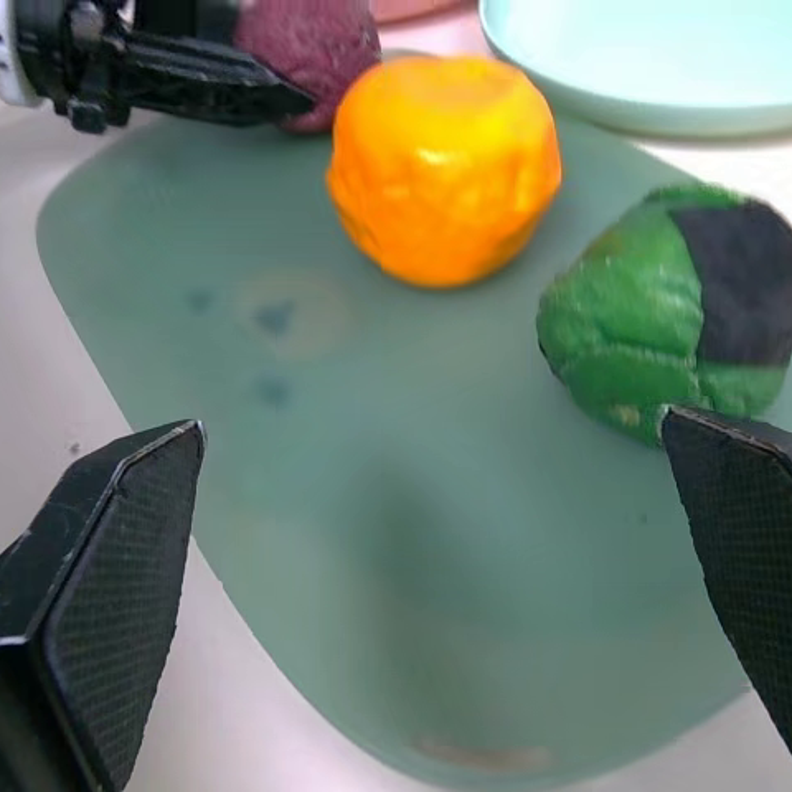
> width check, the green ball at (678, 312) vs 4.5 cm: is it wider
Yes
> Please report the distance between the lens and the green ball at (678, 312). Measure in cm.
Around 14.2 cm.
